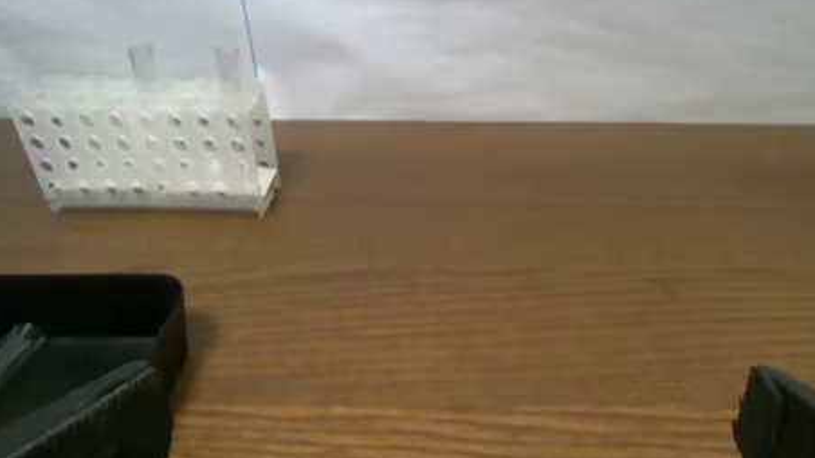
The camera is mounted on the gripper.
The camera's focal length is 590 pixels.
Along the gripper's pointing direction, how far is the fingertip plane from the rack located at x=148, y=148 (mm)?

350 mm

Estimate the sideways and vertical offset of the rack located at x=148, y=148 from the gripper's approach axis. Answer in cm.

24.1 cm to the left / 9.4 cm down

